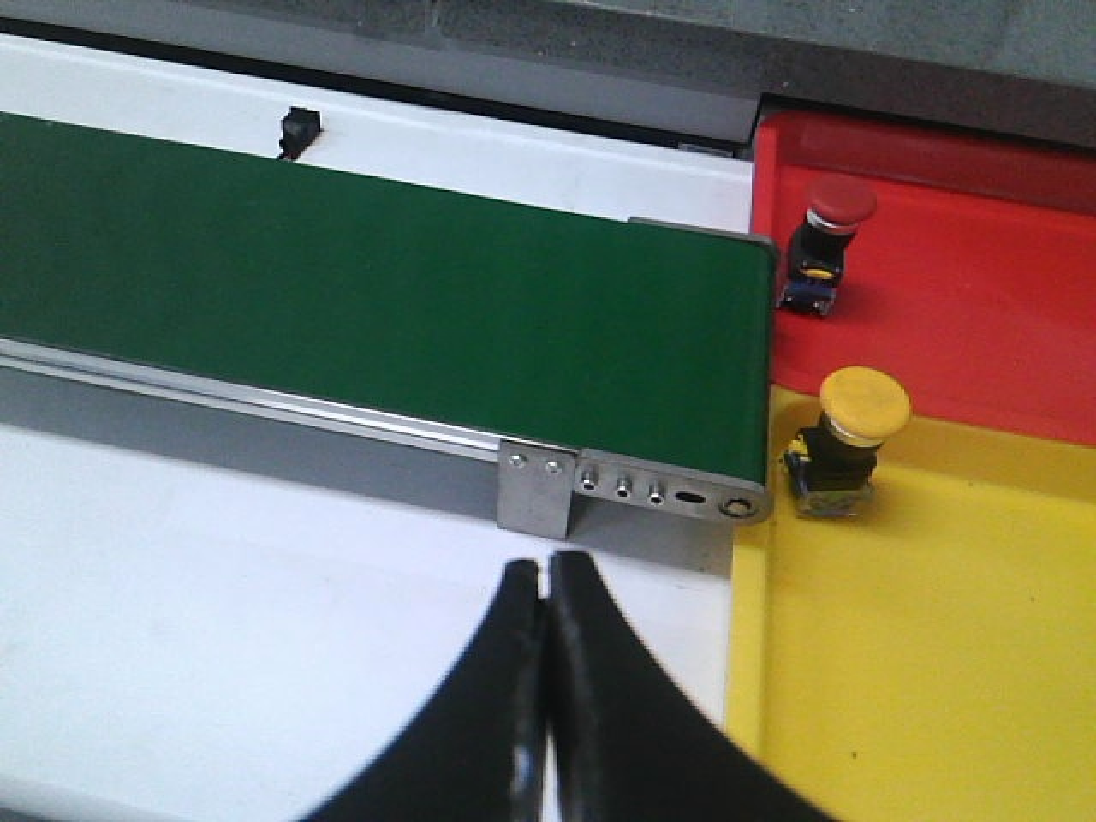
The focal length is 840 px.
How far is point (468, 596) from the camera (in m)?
0.377
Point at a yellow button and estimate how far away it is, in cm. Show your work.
Position in the image: (865, 403)
Opposite edges: (849, 366), (883, 441)
Span in the image = sqrt((883 - 849)^2 + (441 - 366)^2) = 82 px
Actual span: about 3.7 cm
Depth = focal length * actual span / span in the image = 840 * 3.7 / 82 = 37.9 cm
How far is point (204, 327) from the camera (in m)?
0.377
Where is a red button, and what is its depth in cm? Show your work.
Position in the image: (839, 197)
Opposite edges: (809, 200), (875, 200)
Span in the image = 875 - 809 = 66 px
Actual span: about 3.5 cm
Depth = focal length * actual span / span in the image = 840 * 3.5 / 66 = 44.5 cm
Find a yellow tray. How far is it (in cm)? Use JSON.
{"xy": [915, 637], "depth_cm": 37.3}
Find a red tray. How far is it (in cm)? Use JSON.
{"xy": [968, 290], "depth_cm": 51.8}
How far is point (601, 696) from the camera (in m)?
0.078
